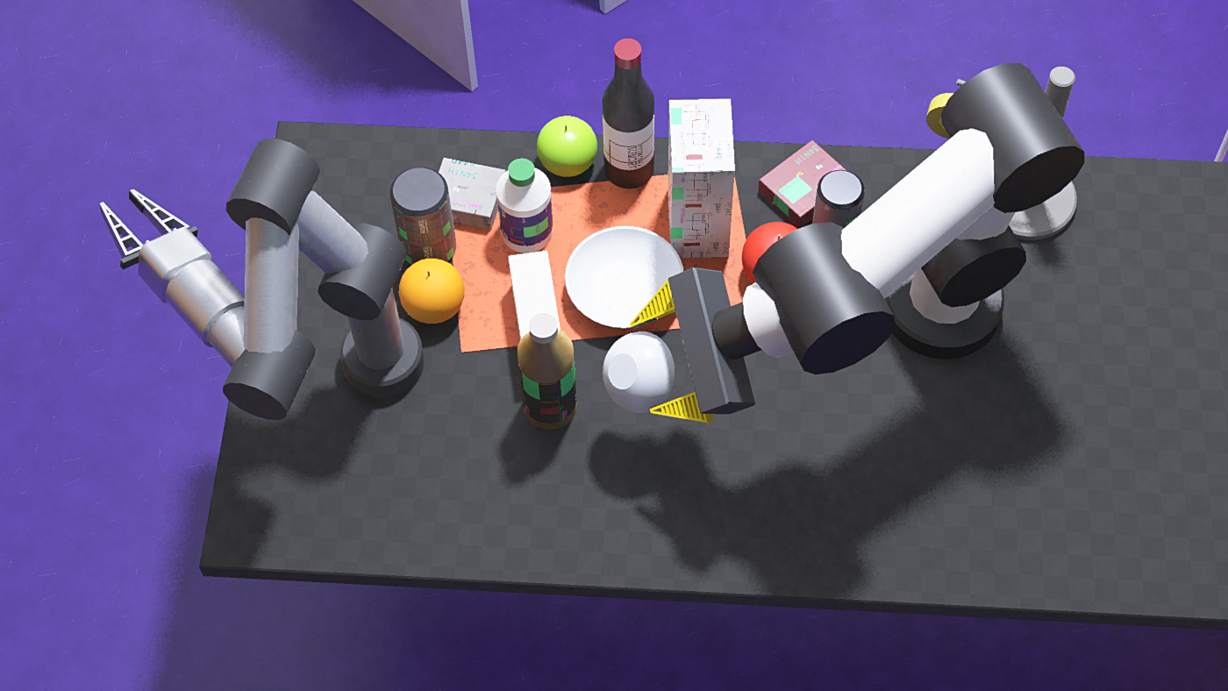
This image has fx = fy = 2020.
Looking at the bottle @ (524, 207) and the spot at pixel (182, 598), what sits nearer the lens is the bottle @ (524, 207).
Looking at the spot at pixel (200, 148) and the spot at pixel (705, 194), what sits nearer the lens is the spot at pixel (705, 194).
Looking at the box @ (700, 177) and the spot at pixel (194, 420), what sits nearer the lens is the box @ (700, 177).
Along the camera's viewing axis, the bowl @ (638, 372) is 7.0 ft out.
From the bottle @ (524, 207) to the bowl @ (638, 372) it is 0.9 ft.
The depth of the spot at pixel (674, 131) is 7.3 ft.
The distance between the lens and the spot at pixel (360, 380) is 7.4 ft.
